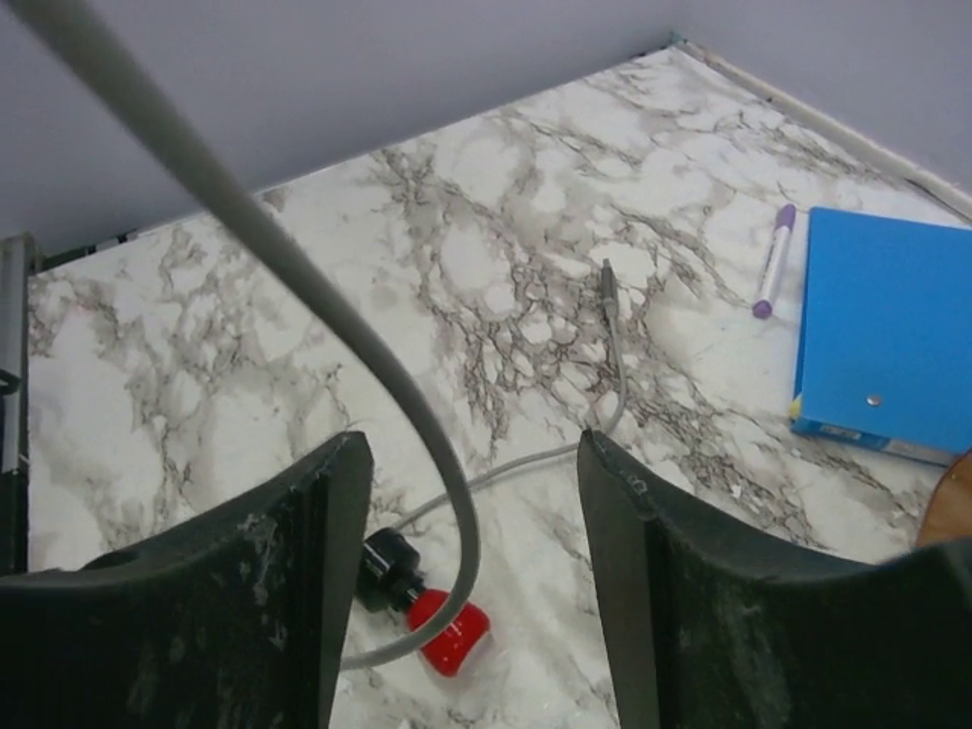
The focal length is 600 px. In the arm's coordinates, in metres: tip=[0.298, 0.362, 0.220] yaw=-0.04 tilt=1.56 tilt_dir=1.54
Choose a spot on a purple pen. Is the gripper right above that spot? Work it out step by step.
Purple pen: pixel (787, 213)
Going straight down, the gripper lands at: (507, 658)
Offset right in the picture ~ 0.234 m
Offset up in the picture ~ 0.323 m
Picture right, in the arm's axes = (cos(yaw), sin(yaw)) = (cos(-0.04), sin(-0.04)) = (0.999, -0.040)
Picture up, in the arm's axes = (-sin(yaw), cos(yaw)) = (0.040, 0.999)
Move = offset right * picture right + offset up * picture up = 0.234 * (0.999, -0.040) + 0.323 * (0.040, 0.999) = (0.247, 0.313) m
Target = tip + move = (0.298, 0.362) + (0.247, 0.313) = (0.545, 0.675) m
Distance to move = sqrt(0.247**2 + 0.313**2) = 0.399 m
Lined up (within 0.02 m)? 0.399 >= 0.02, so no
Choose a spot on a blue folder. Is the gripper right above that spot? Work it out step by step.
Blue folder: pixel (886, 333)
Going straight down, the gripper lands at: (507, 658)
Offset right in the picture ~ 0.255 m
Offset up in the picture ~ 0.186 m
Picture right, in the arm's axes = (cos(yaw), sin(yaw)) = (cos(-0.04), sin(-0.04)) = (0.999, -0.040)
Picture up, in the arm's axes = (-sin(yaw), cos(yaw)) = (0.040, 0.999)
Move = offset right * picture right + offset up * picture up = 0.255 * (0.999, -0.040) + 0.186 * (0.040, 0.999) = (0.262, 0.176) m
Target = tip + move = (0.298, 0.362) + (0.262, 0.176) = (0.560, 0.538) m
Distance to move = sqrt(0.262**2 + 0.176**2) = 0.316 m
Lined up (within 0.02 m)? 0.316 >= 0.02, so no
